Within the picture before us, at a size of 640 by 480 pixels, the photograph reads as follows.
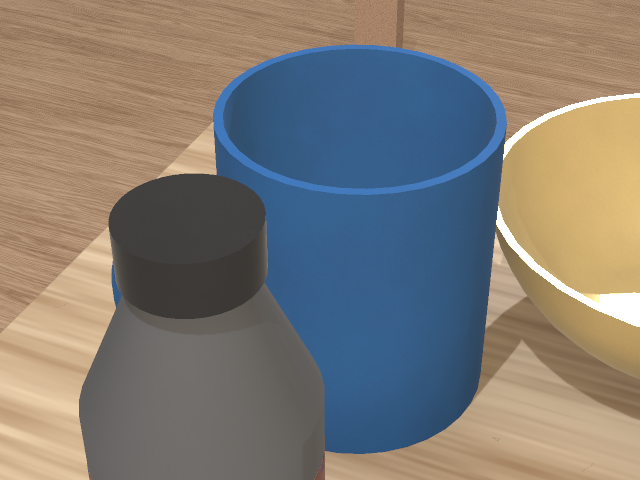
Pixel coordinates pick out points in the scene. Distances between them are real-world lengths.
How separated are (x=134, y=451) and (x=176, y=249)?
4.4 centimetres

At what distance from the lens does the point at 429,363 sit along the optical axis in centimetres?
36.9

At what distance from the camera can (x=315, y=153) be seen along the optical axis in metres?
0.414

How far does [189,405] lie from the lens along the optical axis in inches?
9.06

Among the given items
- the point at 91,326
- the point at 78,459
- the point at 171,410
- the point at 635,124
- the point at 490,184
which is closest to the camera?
the point at 171,410

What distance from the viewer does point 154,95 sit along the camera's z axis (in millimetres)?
2317

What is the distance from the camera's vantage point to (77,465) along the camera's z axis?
1.249ft

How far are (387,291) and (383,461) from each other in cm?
6.7

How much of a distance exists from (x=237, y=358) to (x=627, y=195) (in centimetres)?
27.9

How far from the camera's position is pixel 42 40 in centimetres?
250.5

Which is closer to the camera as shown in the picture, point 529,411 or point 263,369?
point 263,369

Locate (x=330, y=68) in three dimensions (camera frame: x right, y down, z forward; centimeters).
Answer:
(0.4, -5.7, 39.6)

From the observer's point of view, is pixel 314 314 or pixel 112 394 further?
pixel 314 314

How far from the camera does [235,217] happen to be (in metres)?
0.227

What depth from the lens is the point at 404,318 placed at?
0.353m

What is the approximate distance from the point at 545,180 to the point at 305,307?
0.470ft

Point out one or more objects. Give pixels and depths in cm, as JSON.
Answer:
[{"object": "mug", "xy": [374, 249], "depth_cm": 33.5}]

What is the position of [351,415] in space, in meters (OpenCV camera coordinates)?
(0.010, 0.055, 0.374)
